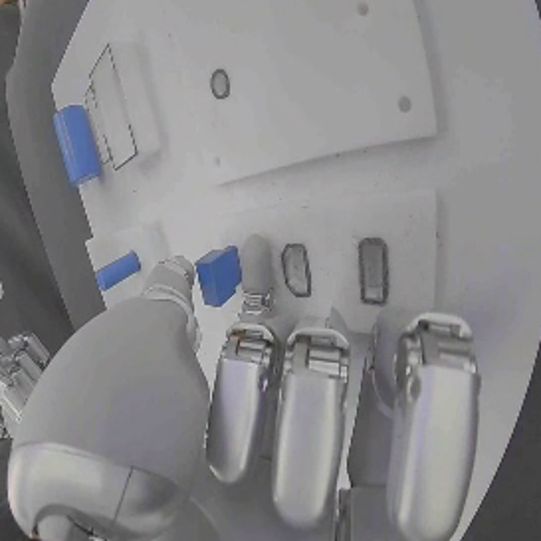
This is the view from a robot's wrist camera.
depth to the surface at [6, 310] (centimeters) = 75.0
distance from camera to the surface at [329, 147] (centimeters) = 10.7
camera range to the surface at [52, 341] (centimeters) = 89.9
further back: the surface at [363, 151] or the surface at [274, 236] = surface at [274, 236]
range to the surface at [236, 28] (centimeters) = 10.7
